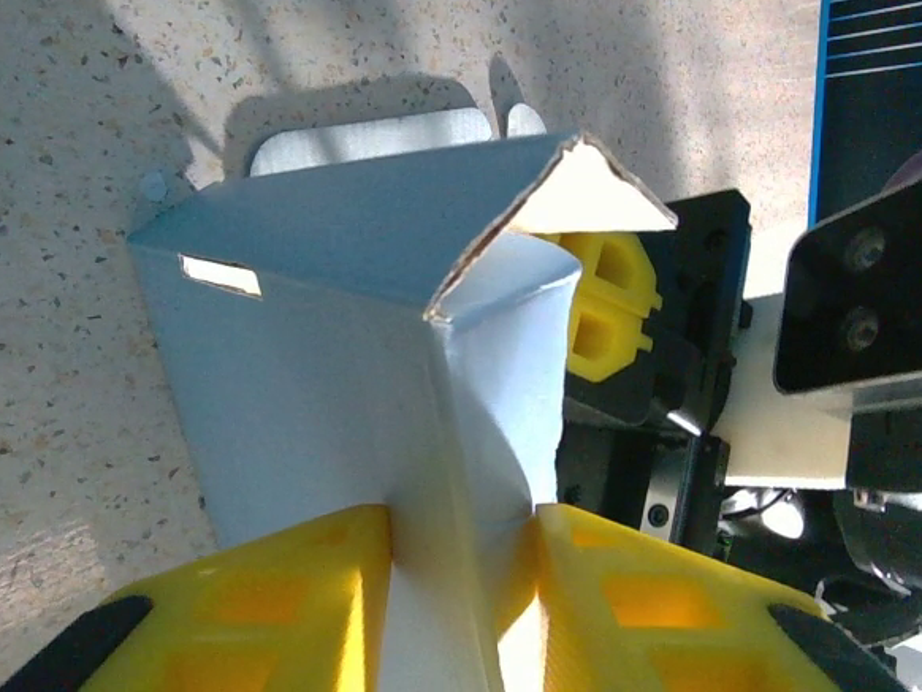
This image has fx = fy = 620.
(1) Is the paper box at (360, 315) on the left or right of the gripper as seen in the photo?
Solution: Left, that's it.
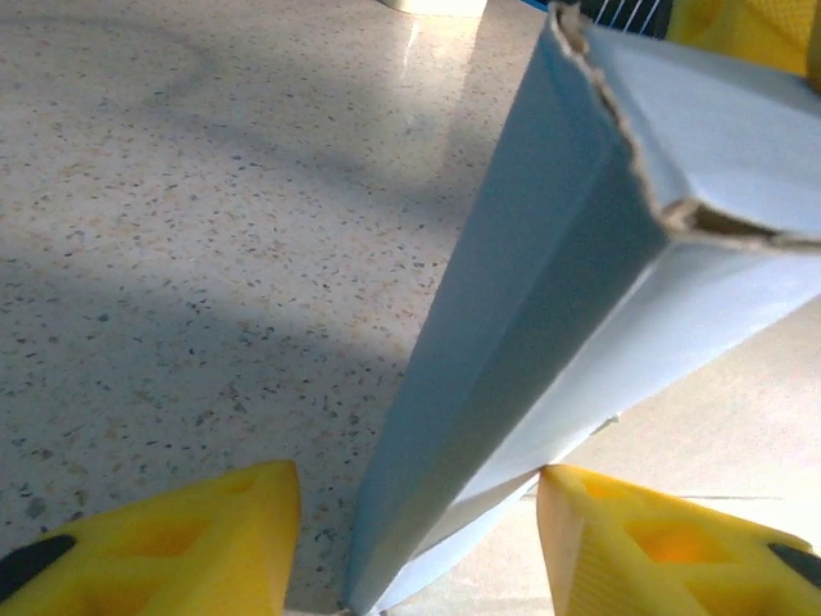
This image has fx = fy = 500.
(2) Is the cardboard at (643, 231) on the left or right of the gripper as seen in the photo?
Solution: Right, that's it.
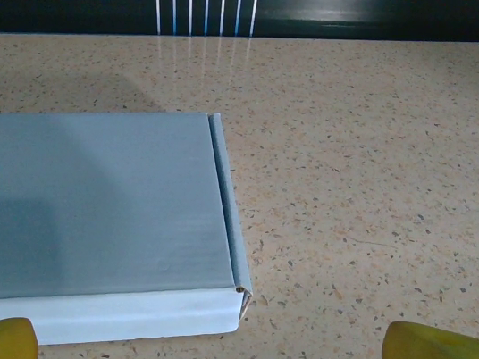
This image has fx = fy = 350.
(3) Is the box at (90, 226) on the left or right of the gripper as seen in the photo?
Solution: Left, that's it.
